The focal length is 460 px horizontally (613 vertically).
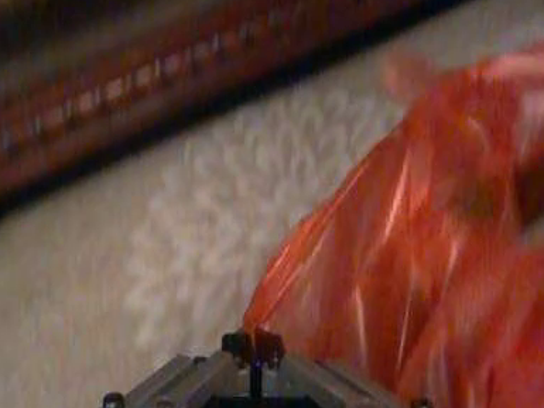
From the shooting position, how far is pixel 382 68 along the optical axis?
0.768 m

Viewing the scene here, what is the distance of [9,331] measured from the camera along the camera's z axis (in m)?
0.529

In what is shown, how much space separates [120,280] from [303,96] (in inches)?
14.48

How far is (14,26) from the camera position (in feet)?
1.652

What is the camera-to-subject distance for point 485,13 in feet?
2.683

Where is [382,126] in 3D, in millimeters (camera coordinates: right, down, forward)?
(156, -84, 679)

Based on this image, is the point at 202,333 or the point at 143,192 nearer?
the point at 202,333

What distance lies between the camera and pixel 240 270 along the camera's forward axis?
543mm

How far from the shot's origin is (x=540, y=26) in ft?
2.528

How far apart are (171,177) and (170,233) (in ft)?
0.304

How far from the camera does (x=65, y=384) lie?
47.5cm

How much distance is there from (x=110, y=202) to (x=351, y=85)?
39.9 cm

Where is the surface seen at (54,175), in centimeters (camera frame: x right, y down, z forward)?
(-34.6, -3.3, 70.1)

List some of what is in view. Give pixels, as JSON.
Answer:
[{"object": "red film", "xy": [433, 274]}]

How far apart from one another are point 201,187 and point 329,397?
51.0 centimetres

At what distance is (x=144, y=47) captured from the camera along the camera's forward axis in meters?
0.582

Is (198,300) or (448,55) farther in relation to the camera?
(448,55)
